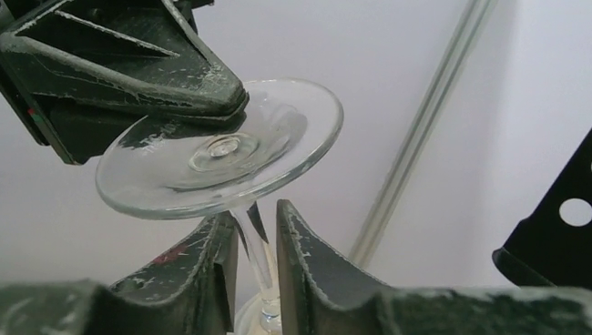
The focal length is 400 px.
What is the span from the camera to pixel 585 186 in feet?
1.09

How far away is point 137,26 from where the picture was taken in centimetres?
14.8

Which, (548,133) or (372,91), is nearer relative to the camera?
(548,133)

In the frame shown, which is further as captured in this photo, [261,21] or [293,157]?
[261,21]

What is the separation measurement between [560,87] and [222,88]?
640 millimetres

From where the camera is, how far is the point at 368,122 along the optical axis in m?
0.74

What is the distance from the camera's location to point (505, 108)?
665mm

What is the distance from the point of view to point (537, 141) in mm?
618

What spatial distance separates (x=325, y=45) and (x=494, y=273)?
1.476 feet

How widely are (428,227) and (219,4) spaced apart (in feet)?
1.78

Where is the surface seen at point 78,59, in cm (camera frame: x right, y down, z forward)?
(-6.9, -3.4, 11.8)

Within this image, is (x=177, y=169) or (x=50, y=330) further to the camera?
(x=177, y=169)

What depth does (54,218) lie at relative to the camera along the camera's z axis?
0.60 meters

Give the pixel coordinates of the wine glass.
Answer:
[221,153]

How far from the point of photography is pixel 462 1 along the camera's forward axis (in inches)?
27.49

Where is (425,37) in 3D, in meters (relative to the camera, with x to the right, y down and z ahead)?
(0.228, -0.229, 0.704)

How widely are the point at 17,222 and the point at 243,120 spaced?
24.77 inches

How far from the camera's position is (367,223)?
861 millimetres
